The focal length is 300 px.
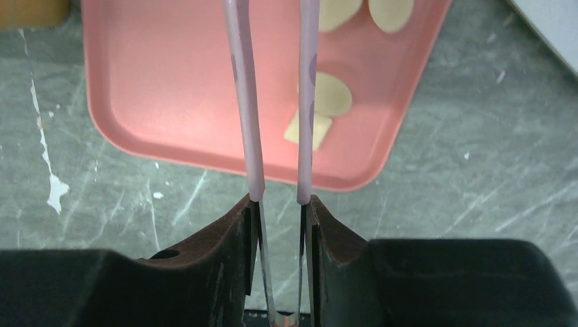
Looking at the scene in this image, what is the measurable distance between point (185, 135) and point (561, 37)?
283 millimetres

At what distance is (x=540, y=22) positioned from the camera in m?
0.203

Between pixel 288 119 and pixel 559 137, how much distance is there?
9.18 inches

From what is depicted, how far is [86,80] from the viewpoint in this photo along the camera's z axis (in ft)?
0.639

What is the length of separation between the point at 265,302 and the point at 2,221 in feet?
0.828

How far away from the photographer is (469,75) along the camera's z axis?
0.223 meters

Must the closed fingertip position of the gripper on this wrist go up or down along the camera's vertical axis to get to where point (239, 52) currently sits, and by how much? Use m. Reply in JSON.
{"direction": "up", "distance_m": 0.058}

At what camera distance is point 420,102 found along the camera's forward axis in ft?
0.753

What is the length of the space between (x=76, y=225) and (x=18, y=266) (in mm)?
285

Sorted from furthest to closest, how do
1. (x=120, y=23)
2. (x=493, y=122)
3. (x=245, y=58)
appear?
(x=493, y=122)
(x=120, y=23)
(x=245, y=58)

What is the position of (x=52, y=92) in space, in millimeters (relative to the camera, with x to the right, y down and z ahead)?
(-174, -50, 210)

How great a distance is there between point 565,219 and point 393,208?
0.592 feet

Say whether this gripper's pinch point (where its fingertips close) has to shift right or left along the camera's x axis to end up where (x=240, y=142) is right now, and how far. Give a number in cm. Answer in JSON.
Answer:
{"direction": "left", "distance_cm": 3.6}

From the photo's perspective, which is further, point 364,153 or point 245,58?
point 364,153

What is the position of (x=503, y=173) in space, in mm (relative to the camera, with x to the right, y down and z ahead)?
(188, 10, 263)

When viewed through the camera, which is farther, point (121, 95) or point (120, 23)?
point (121, 95)

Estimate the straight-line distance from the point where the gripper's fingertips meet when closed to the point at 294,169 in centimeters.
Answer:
9.7

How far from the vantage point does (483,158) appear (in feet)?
0.838

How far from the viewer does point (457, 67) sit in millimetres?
219

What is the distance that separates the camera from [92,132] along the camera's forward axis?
0.737ft

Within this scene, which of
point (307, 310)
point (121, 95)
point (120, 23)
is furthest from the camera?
point (307, 310)

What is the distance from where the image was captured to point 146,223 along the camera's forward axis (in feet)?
0.868

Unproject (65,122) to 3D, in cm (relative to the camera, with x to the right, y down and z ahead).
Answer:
(-17.2, -2.9, 22.0)

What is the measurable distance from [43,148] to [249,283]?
0.218m

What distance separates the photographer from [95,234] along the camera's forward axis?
0.267m

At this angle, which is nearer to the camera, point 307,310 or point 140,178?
point 140,178

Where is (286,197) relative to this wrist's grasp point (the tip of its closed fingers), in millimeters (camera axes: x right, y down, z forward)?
(-1, 12, 112)
